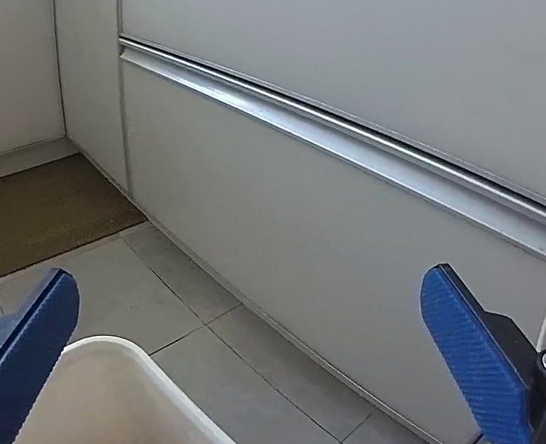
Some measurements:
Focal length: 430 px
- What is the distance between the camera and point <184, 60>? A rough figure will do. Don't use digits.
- fifty-three centimetres
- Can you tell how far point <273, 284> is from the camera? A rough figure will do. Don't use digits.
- fifty-seven centimetres
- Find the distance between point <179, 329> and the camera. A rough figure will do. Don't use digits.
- sixty-nine centimetres
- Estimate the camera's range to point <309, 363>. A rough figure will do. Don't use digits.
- sixty-five centimetres
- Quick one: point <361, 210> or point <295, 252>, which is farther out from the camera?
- point <295, 252>
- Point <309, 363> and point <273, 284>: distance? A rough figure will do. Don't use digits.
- seventeen centimetres
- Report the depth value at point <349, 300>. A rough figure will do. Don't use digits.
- forty-seven centimetres
